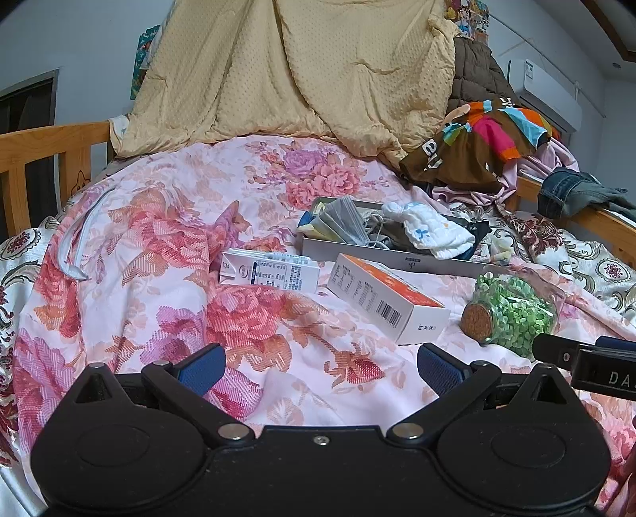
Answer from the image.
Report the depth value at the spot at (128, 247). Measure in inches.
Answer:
8.4
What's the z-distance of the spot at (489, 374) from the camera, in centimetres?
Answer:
7.8
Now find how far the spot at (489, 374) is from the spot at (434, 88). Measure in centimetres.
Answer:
107.2
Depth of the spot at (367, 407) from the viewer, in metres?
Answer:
0.188
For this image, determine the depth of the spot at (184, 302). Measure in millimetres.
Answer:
191
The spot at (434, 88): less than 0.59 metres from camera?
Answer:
no
